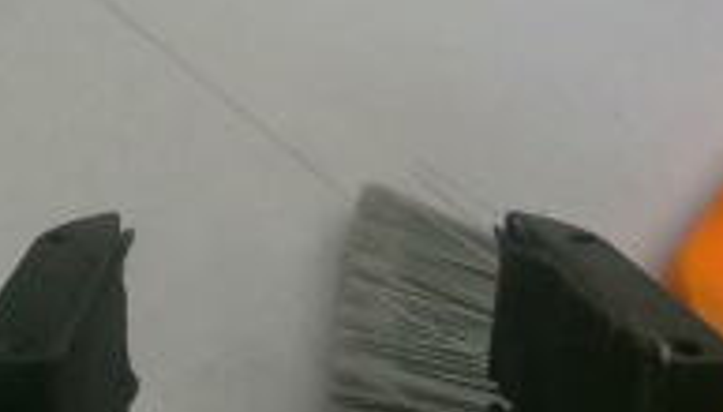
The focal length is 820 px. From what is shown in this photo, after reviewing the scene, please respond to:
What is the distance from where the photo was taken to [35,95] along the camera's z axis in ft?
0.634

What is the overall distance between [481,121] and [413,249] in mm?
40

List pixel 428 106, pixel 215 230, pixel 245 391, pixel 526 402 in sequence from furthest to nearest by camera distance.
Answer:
pixel 428 106 → pixel 215 230 → pixel 245 391 → pixel 526 402

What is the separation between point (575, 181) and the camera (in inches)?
7.33

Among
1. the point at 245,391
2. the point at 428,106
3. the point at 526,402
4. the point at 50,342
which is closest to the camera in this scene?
the point at 50,342

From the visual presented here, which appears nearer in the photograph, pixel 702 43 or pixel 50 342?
pixel 50 342

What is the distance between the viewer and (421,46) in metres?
0.208

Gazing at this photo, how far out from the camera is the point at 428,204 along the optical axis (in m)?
0.180

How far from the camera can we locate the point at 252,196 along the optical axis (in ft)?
0.587

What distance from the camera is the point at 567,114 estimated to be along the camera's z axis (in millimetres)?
198

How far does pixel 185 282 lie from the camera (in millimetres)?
165

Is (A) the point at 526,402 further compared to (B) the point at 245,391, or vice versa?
(B) the point at 245,391

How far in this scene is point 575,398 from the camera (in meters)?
0.086

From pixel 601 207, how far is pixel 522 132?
0.025 m

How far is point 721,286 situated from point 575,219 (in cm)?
3.2

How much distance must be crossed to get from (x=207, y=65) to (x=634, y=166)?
0.102 metres

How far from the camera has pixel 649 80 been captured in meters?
0.205

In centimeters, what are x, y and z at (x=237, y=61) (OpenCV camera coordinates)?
(-3.1, -3.6, 20.3)

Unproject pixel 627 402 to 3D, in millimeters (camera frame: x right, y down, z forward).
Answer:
(23, 18, 77)

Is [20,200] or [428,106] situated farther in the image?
[428,106]

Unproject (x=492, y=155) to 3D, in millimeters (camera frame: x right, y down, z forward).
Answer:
(28, -11, 189)

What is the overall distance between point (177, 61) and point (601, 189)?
10.4cm

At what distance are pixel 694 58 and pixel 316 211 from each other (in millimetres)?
102
